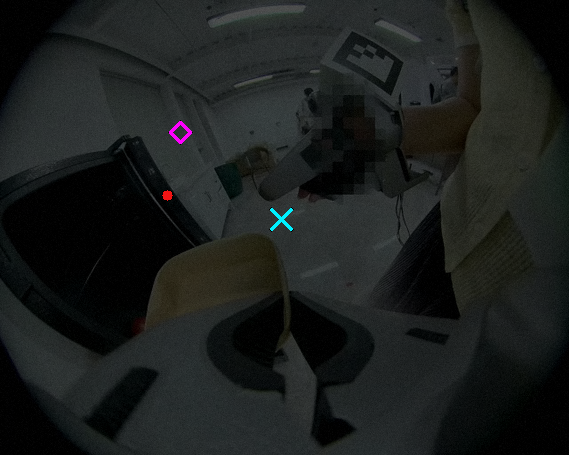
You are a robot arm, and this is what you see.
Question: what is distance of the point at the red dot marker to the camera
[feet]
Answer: ~1.0 feet.

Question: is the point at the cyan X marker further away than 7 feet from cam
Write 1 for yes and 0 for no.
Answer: 0

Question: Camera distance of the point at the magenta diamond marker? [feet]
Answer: ~6.0 feet.

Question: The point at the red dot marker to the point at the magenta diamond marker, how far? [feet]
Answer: ~9.1 feet.

